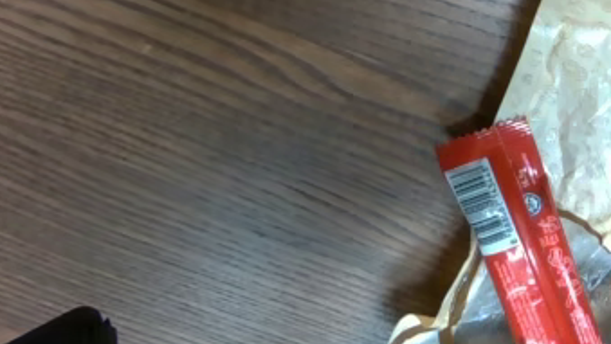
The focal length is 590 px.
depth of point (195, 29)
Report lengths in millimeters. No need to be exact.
216 mm
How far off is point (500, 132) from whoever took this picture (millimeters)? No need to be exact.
191 mm
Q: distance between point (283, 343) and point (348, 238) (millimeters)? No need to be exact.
57 mm
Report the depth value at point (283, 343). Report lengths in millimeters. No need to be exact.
257 mm
